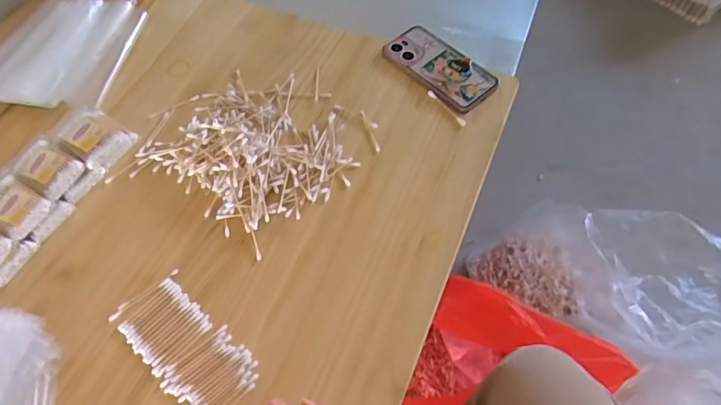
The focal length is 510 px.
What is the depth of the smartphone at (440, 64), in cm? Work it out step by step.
Edges: (397, 36), (483, 101)
Actual size parallel to the image plane ≈ 14.8 cm
Size in the image = √((483 - 397)² + (101 - 36)²) = 108 px
Distance = focal length × actual size / size in the image = 510 × 14.8 / 108 = 69.9 cm
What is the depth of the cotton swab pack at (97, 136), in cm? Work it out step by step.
Edges: (70, 120), (121, 157)
Actual size parallel to the image plane ≈ 7.9 cm
Size in the image = √((121 - 70)² + (157 - 120)²) = 63 px
Distance = focal length × actual size / size in the image = 510 × 7.9 / 63 = 64.0 cm
